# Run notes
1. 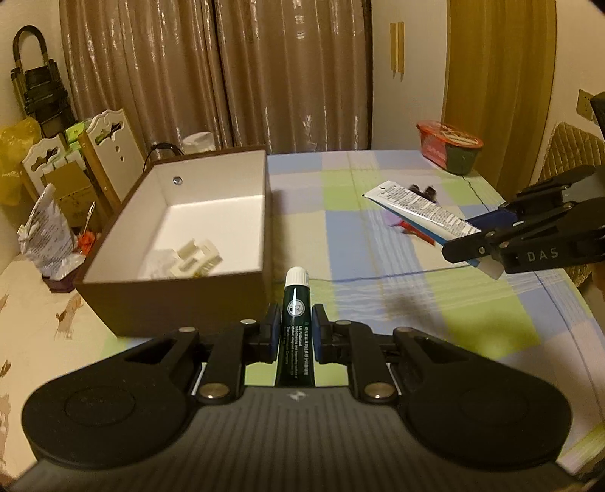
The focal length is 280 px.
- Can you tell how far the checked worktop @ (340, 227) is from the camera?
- About 501 mm
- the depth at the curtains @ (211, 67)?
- About 1258 mm
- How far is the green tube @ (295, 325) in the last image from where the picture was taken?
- About 130 mm
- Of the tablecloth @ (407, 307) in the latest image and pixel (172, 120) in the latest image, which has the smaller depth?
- The tablecloth @ (407, 307) in the latest image
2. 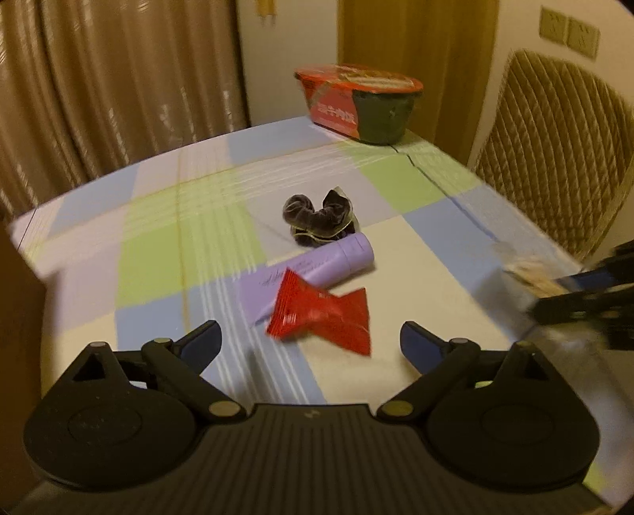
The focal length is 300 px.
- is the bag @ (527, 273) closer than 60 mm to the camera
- No
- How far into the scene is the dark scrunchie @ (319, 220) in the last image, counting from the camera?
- About 245 mm
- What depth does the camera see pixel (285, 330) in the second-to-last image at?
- About 127 mm
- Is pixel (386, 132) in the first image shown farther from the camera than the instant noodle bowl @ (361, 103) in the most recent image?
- Yes
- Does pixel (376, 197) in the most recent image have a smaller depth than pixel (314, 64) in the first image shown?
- Yes
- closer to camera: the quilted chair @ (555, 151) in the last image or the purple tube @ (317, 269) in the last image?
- The purple tube
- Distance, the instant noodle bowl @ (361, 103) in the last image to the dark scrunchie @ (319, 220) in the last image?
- About 194 mm
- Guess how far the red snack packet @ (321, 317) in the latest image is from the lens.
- About 186 mm
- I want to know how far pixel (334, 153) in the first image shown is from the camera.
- About 743 mm
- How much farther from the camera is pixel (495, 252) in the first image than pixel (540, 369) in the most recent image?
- 76 mm
